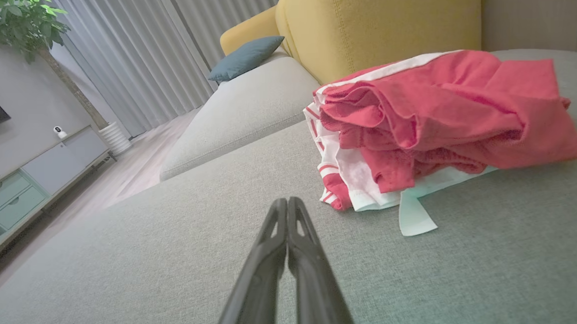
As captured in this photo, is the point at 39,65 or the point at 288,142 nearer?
the point at 288,142

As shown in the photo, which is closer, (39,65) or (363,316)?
(363,316)

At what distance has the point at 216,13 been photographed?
3.37 meters

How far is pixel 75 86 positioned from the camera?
3.00m

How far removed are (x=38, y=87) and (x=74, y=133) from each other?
29.67 inches

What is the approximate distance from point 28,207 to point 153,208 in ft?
7.59

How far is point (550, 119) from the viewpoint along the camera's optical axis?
0.15m

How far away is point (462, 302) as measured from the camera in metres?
0.13

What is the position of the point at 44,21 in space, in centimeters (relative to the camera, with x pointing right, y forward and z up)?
(-253.4, 251.6, 147.3)

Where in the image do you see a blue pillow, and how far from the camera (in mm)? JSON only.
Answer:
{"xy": [245, 56], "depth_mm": 1688}

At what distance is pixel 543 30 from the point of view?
42.8 centimetres

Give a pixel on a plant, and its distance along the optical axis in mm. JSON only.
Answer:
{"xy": [19, 21], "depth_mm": 2396}

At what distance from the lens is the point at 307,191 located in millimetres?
254

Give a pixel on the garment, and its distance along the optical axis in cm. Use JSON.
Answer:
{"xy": [440, 122], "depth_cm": 14.7}

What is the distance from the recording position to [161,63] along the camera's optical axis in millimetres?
3536

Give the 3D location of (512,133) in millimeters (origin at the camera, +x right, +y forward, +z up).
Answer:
(141, 155, 18)

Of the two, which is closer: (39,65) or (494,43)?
(494,43)

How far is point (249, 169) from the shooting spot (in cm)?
35.0

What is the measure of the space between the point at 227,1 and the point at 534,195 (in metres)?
3.91

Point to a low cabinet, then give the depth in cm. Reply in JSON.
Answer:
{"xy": [25, 186], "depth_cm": 183.5}
